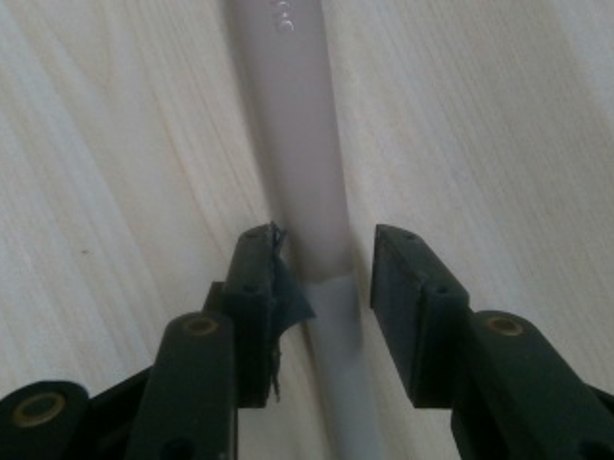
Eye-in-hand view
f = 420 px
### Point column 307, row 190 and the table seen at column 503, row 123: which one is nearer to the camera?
point column 307, row 190

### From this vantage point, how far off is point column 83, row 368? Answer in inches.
4.9

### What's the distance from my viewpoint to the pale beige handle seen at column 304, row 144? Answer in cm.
12.3

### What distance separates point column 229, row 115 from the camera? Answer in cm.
12.9

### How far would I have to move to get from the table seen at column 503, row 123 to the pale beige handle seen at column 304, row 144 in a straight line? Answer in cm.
6.6

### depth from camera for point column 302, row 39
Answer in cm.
12.1

